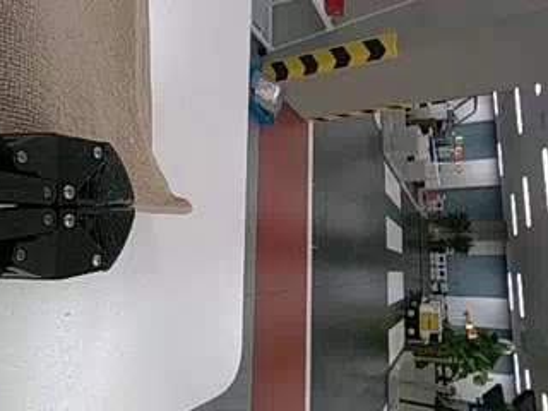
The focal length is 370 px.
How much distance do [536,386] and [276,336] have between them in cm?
994.5

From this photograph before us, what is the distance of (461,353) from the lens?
298.59 inches

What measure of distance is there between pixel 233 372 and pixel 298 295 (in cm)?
238.6

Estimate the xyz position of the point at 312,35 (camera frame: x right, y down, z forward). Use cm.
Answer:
(21.9, -98.3, 214.1)

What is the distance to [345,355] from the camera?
148.58 inches

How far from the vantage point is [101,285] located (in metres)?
0.25

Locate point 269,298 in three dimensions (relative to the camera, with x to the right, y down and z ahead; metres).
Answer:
(-0.030, 0.568, 2.269)

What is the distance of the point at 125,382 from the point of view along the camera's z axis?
268 millimetres

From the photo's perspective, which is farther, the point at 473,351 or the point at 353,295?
the point at 473,351

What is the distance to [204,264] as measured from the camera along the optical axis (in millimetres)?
361

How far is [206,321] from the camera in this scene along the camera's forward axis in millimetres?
359

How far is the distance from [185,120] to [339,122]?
12.679 feet

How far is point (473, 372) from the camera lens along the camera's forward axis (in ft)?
24.21

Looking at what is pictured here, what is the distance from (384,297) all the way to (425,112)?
5220mm

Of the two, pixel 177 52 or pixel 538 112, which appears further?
pixel 538 112

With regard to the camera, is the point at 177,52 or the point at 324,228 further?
the point at 324,228

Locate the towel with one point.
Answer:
[62,69]

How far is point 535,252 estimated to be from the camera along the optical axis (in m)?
8.80
